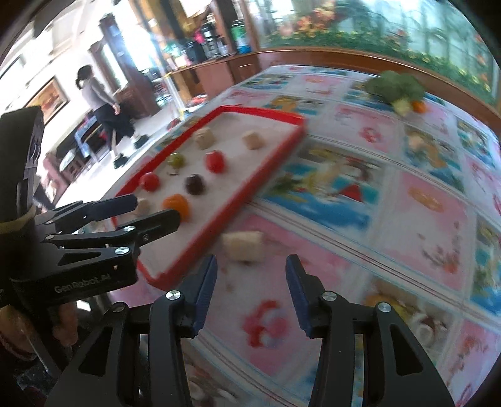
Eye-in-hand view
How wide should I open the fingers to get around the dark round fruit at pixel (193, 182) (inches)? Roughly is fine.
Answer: For the dark round fruit at pixel (193, 182), the width is 1 in.
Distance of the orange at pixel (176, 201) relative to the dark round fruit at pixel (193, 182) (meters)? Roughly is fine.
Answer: A string stretched from the dark round fruit at pixel (193, 182) to the orange at pixel (176, 201) would measure 0.04 m.
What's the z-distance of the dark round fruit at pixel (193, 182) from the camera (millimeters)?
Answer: The dark round fruit at pixel (193, 182) lies at roughly 236 mm from the camera.
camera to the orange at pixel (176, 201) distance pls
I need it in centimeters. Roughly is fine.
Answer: The camera is separated from the orange at pixel (176, 201) by 21 cm.
